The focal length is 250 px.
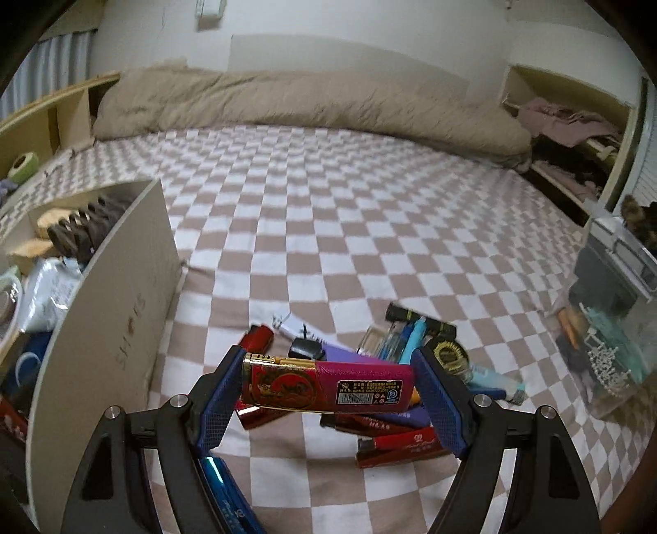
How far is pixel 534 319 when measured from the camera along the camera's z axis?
0.275 metres

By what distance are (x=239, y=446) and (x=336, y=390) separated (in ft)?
0.367

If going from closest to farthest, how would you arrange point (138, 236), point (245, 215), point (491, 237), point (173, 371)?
point (138, 236) → point (173, 371) → point (245, 215) → point (491, 237)

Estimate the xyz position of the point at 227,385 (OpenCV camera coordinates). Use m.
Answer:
(-0.037, 0.037, 0.080)

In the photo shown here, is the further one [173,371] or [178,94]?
[178,94]

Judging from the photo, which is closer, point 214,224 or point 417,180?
point 214,224

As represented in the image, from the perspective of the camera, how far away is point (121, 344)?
0.417 ft

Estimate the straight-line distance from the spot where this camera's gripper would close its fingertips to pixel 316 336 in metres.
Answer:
0.089

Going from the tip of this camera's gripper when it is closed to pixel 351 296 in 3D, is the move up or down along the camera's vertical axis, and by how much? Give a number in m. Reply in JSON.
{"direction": "up", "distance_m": 0.022}

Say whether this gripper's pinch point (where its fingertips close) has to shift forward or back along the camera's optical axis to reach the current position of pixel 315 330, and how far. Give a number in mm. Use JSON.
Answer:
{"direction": "forward", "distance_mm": 91}

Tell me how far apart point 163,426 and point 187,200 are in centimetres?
40.0

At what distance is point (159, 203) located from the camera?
186 mm

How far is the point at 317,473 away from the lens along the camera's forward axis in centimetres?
14.1

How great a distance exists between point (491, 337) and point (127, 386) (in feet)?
1.152

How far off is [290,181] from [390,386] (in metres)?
0.421

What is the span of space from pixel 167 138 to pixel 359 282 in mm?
796

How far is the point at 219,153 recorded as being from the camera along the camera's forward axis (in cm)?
51.4

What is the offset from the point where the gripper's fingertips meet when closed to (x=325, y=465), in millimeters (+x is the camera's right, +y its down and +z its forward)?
(-5, 92, 16)

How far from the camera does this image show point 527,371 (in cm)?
21.3

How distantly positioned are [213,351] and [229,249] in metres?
0.136

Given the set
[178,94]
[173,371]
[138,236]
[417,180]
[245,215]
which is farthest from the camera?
[178,94]

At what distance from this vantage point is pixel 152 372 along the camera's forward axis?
169 millimetres

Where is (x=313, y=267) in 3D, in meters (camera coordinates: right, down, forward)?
(-0.020, -0.017, 0.289)

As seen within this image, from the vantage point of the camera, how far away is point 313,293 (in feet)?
0.855

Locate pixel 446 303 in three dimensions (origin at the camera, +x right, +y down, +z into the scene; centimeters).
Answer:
(13.6, 2.4, 27.5)

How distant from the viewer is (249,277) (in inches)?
10.26

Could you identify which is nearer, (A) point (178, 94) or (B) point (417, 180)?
(B) point (417, 180)
